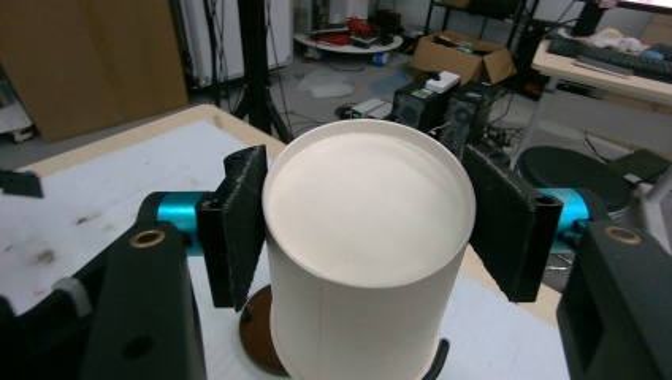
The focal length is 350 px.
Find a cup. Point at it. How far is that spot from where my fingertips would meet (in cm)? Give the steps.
Where the fingertips would meet: pixel (362, 209), depth: about 11.2 cm
Cup: pixel (365, 190), depth: about 9.3 cm
Ahead = object depth - fingertip depth = 9.3 - 11.2 = -1.9 cm
Right of the fingertips: about -0.1 cm
Down from the fingertips: about -0.6 cm
Distance = sqrt(ahead^2 + right^2 + down^2) = sqrt((-1.9)^2 + (-0.1)^2 + (-0.6)^2) = 2.0 cm
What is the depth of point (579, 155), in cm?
110.5
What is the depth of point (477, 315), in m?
0.398
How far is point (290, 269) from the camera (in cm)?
8.5
